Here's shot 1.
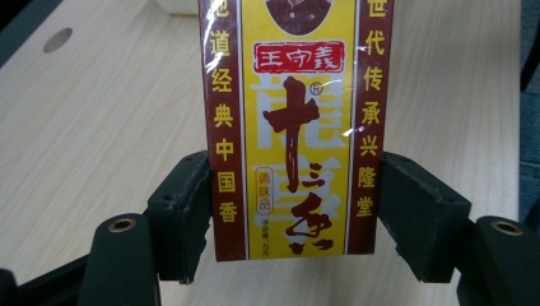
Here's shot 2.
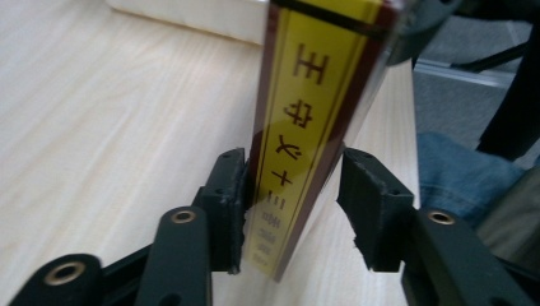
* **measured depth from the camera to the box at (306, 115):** 3 inches.
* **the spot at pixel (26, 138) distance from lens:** 8 inches.
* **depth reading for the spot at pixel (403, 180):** 8 inches.
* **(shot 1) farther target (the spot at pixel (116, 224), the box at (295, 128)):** The box at (295, 128).
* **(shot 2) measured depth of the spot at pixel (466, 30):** 60 inches.
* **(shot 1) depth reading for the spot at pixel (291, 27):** 3 inches.
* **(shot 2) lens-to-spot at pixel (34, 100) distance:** 9 inches.
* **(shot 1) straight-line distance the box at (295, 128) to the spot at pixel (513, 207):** 5 inches.
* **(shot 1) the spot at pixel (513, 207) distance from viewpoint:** 5 inches.
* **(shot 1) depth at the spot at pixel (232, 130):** 3 inches.
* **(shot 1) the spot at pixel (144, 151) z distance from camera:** 9 inches.
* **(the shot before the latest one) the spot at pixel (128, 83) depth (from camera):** 11 inches.
